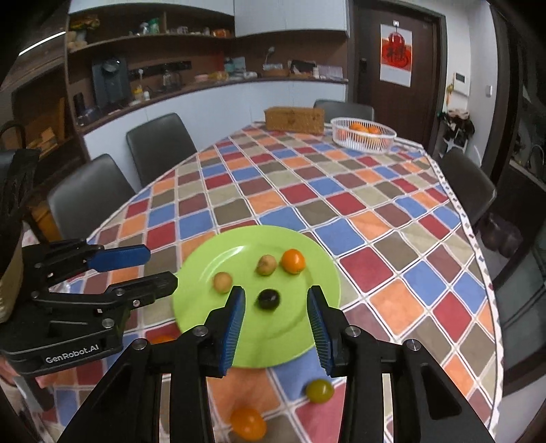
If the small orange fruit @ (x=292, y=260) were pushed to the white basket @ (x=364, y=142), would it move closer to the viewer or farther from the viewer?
Farther

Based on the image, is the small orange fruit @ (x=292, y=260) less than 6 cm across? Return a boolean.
True

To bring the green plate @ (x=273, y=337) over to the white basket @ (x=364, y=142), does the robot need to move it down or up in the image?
Up

